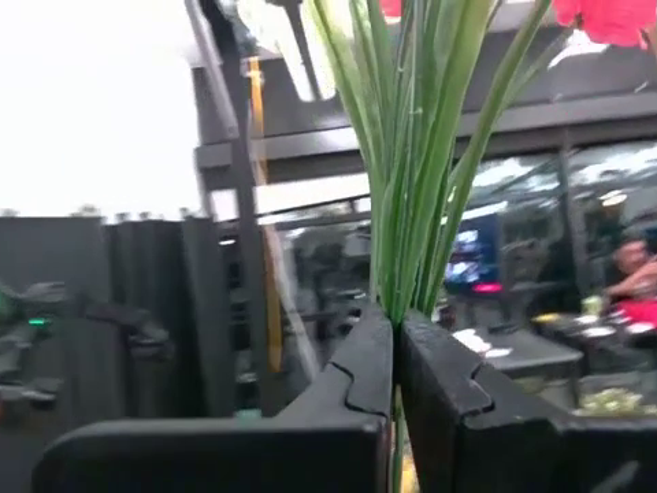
Input: Camera-wise, the surface at (106, 254) or the surface at (617, 58), which is closer?
Output: the surface at (106, 254)
Input: Can you tell how far the surface at (112, 232) is from the camera? [centimeters]
Output: 266 centimetres
Input: Judge whether the surface at (59, 128) lies more than 410 centimetres away from the camera. (Y/N)
Output: N
